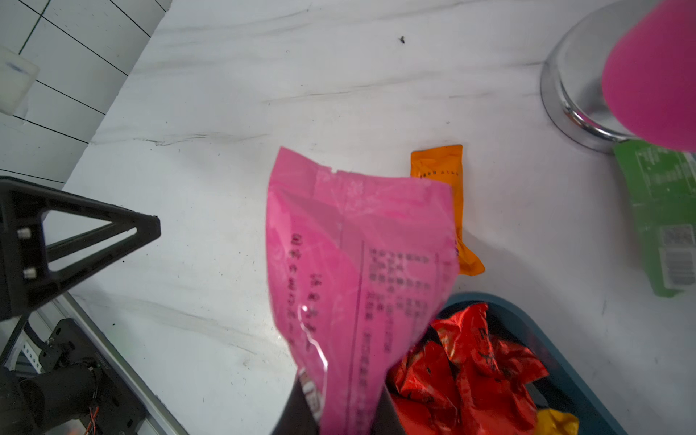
> Estimate the distance from the camera to the surface at <301, 406>. Measure in millimeters.
63
> Tell me which of the surface at <611, 129> and the surface at <131, 131> sits nearer to the lens.
surface at <611, 129>
> how far away is the surface at <297, 19> from the camera in this shot
Measure in millimeters.
363
> What depth does the camera see the surface at <106, 259> at? Measure in millimeters.
147
> From where this photo was taken, how far away is the surface at <196, 54>? Measure in millimeters.
398
> Please verify whether the lens is less than 200 millimeters from the surface at <88, 108>.
nope
> The surface at <297, 19> to the surface at <301, 406>, how far? Measure in millimeters.
444
